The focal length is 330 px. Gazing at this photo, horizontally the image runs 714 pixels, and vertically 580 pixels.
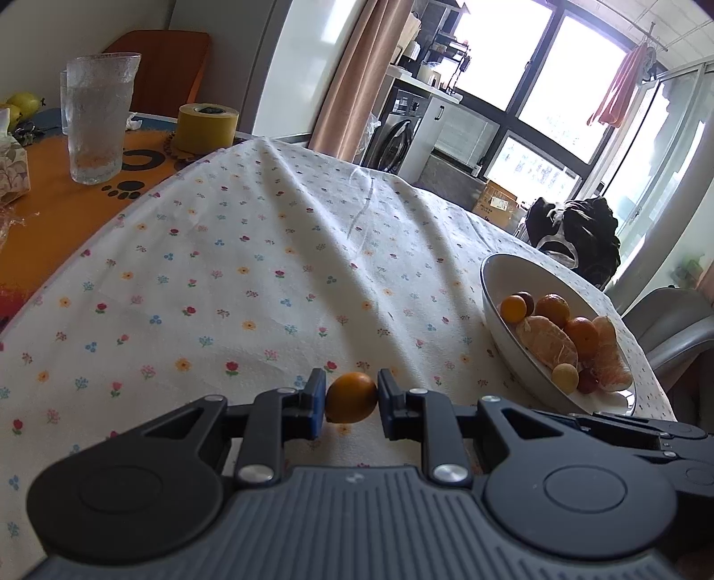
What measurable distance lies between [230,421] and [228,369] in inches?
3.05

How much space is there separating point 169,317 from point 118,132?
0.22 meters

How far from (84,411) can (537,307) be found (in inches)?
14.61

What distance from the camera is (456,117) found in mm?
2454

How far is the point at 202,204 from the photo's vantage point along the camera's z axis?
257mm

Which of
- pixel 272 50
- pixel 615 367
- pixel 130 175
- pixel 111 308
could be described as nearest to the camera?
pixel 111 308

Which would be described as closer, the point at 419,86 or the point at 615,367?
the point at 615,367

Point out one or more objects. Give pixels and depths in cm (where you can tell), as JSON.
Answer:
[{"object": "small orange kumquat", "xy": [350, 396], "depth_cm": 13.2}, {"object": "flowered tablecloth", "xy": [250, 277], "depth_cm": 21.7}, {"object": "grey chair", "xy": [670, 330]}]

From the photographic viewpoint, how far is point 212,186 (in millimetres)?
281

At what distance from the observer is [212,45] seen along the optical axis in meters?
0.70

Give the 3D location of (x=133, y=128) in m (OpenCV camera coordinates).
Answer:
(-0.314, -0.241, 0.351)

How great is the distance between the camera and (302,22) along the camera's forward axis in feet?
2.17

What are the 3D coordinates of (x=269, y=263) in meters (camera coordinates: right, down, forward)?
(-0.061, -0.025, 0.236)

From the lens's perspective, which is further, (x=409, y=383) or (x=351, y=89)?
(x=351, y=89)

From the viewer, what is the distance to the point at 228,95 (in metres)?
0.76

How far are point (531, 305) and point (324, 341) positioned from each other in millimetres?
209

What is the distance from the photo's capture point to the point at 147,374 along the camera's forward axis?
0.14 m

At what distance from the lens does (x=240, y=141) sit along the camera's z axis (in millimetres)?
415
